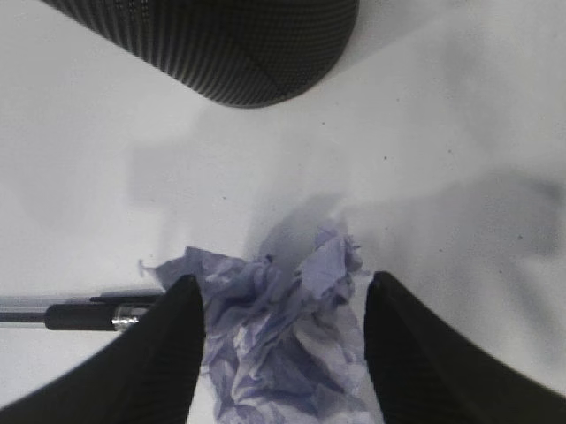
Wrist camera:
[request] For a straight-on approach to the paper @ [283, 354], what lateral and vertical repositioning does the gripper need first?
[reply] 0.001 metres to the right and 0.030 metres down, roughly.
[request] Along the approach direction, how far is the paper @ [283, 354] past the fingertips?
[reply] Around 0.005 metres to go.
[request] The pen holder @ [222, 45], relative to the gripper: left side or right side?
[reply] Pretty sure it's left.
[request] what's the forward distance to the pen holder @ [222, 45] from the fingertips along the gripper's axis
[reply] 0.010 metres or so.
[request] Using the camera on my hand, how far up or down is the pen holder @ [222, 45] from where I point?
[reply] 0.063 metres up relative to the gripper axis.
